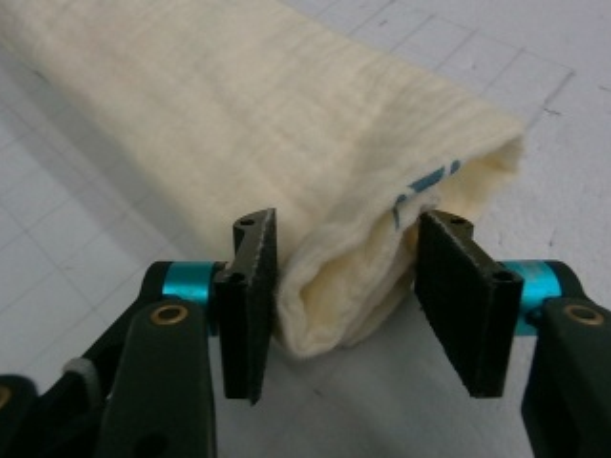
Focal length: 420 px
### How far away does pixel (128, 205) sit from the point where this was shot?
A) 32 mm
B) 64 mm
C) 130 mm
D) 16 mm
C

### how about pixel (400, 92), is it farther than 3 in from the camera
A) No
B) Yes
B

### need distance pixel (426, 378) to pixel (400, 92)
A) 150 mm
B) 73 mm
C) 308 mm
B

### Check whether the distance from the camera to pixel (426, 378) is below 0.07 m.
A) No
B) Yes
A

